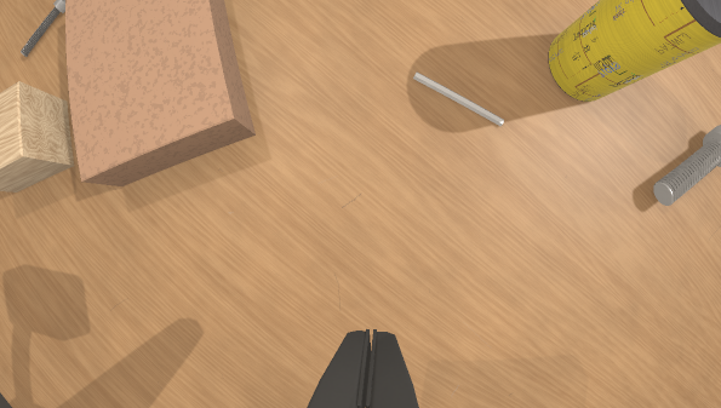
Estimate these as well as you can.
(1) Need depth of the can at (650, 22) from the camera.
[1] 28.8 cm
[2] 13.9 cm
Solution: [2] 13.9 cm
(2) What is the Euclidean distance between the box at (152, 61) and the bolt at (699, 164)?
[1] 72.8 cm
[2] 17.7 cm
[3] 35.9 cm
[4] 8.7 cm
Solution: [3] 35.9 cm
(3) How far back from the lens is the block at (16, 139)?
[1] 2.2 cm
[2] 9.0 cm
[3] 18.5 cm
[4] 4.4 cm
Solution: [3] 18.5 cm
